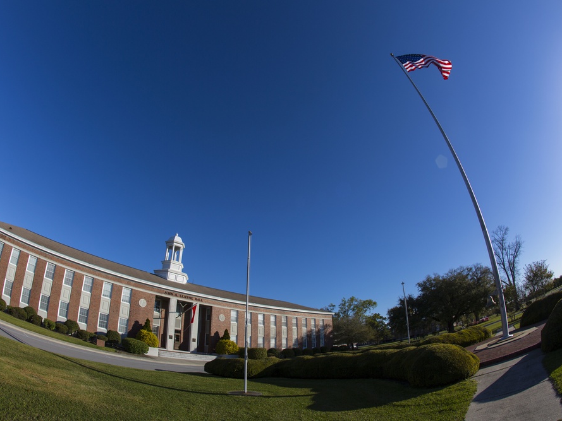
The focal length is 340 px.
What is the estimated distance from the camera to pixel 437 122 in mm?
17756

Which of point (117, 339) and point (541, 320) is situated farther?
point (117, 339)

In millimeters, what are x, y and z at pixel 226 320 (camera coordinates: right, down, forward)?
(-8452, 16983, 51773)

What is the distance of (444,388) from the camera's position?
1001 centimetres

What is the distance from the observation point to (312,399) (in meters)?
11.1

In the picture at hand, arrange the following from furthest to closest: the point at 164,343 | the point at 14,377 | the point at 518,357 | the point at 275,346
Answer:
1. the point at 275,346
2. the point at 164,343
3. the point at 518,357
4. the point at 14,377

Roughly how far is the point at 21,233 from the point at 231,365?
1236 inches

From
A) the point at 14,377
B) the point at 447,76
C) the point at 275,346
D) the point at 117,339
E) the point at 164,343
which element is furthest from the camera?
the point at 275,346

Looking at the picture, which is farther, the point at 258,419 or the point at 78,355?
the point at 78,355

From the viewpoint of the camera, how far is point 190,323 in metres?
45.8

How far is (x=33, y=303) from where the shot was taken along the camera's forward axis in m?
32.9

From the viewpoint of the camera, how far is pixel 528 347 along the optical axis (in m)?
11.1

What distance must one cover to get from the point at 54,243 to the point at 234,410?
138 feet

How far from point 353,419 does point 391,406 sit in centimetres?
166

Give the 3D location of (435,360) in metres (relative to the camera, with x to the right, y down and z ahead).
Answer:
(4.70, 4.59, 10.51)

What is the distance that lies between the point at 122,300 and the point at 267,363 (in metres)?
27.9

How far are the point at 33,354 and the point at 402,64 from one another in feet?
73.7

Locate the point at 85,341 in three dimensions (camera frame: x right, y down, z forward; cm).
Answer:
(-1890, 1261, 3180)

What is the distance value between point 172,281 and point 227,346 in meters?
13.3

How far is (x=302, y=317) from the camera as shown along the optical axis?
2544 inches

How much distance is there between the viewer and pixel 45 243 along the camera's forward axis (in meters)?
37.4

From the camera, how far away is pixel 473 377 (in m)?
10.3

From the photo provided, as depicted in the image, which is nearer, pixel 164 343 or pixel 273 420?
pixel 273 420
